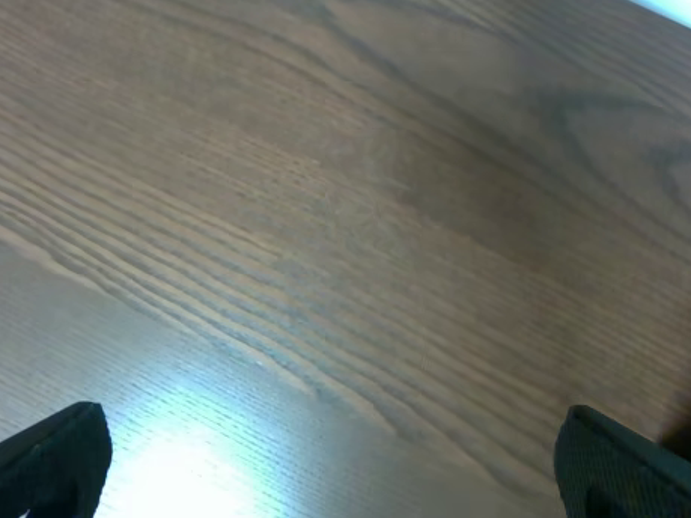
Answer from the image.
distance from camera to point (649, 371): 34.0cm
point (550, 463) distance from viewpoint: 33.2cm
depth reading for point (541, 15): 35.7cm
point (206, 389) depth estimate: 32.6cm
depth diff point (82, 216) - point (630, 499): 25.7cm
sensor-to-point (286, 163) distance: 34.0cm
